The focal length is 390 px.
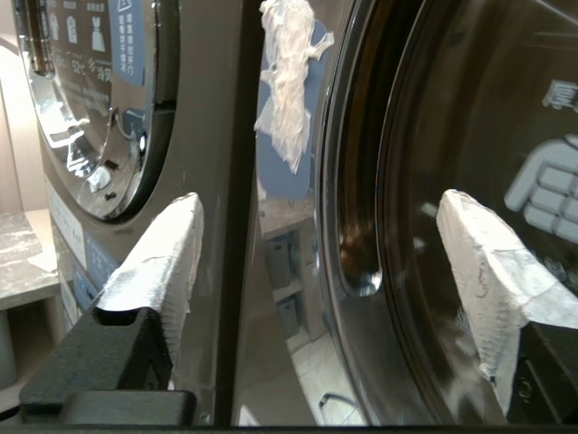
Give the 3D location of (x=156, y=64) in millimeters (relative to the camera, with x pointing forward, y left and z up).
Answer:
(380, 127, 146)

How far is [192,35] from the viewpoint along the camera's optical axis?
36.1 cm

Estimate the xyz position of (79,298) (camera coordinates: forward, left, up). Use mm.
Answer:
(799, 422, -164)

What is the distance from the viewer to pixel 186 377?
51.6 cm

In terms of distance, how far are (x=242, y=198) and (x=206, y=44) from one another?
150 millimetres

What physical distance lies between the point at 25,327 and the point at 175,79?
1273 mm

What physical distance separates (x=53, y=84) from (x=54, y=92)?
1.3cm

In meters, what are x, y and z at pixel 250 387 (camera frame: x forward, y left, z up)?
(0.370, 0.036, -0.160)

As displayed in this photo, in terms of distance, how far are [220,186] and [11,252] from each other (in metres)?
1.07

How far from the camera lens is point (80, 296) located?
31.33 inches

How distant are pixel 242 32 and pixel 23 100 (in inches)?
47.21

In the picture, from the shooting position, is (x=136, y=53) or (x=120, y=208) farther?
(x=120, y=208)

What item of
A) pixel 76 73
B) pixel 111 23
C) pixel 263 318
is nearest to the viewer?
pixel 263 318

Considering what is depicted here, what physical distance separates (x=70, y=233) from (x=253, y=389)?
1.749 feet

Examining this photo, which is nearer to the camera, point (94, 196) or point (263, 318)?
point (263, 318)

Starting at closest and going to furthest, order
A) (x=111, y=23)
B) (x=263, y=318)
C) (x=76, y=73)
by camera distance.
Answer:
(x=263, y=318), (x=111, y=23), (x=76, y=73)

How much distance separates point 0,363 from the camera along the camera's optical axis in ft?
3.76

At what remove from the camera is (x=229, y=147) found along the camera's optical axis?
0.39m

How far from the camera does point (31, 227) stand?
4.192ft

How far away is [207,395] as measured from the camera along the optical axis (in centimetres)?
51.6

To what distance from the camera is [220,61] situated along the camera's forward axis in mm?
360

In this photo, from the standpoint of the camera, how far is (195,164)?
15.88 inches

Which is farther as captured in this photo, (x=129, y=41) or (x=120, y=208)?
(x=120, y=208)
